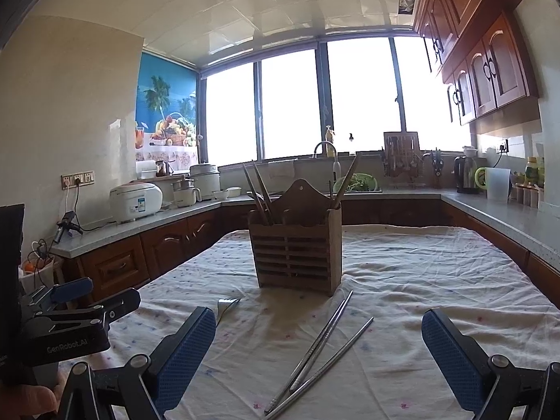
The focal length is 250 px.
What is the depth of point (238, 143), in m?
2.269
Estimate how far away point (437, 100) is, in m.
1.731
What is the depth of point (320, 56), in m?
1.856
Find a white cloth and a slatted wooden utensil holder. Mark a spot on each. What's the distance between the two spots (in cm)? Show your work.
White cloth: at (384, 417), depth: about 16.3 cm
Slatted wooden utensil holder: at (295, 255), depth: about 39.8 cm
Difference in the image plane: about 15.3 cm
Depth difference = 39.8 - 16.3 = 23.5 cm
Distance = sqrt(difference in the image plane^2 + depth difference^2) = sqrt(15.3^2 + 23.5^2) = 28.0 cm
